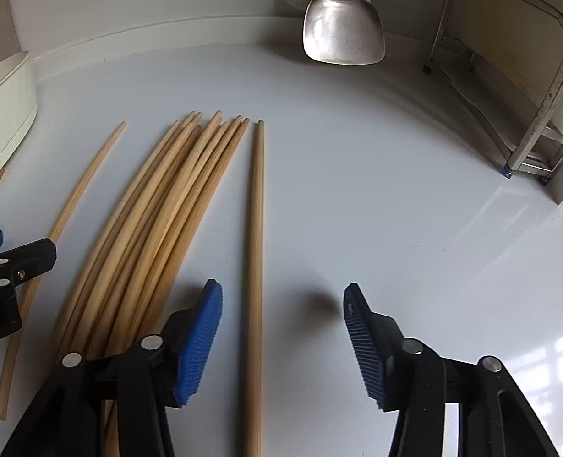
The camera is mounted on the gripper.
* **the spot at (60, 284) z-depth:** 12 cm.
* **front-most of the spot at (122, 263), the spot at (265, 167):** The spot at (122, 263).
* **more distant of the spot at (401, 220) / the spot at (56, 356):** The spot at (401, 220).
* **measured depth of the spot at (303, 444):** 9 cm.
* **measured depth of the spot at (152, 51):** 31 cm.
